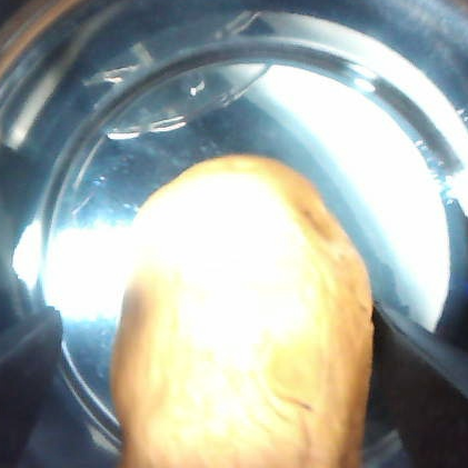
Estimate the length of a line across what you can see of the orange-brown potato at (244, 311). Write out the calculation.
Physical size: about 5.1 cm
Edges: (122, 311), (370, 311)
Size in pixels = 370 - 122 = 248 px
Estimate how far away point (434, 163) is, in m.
0.14
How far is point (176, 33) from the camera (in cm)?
13.8
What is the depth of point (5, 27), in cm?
11.5
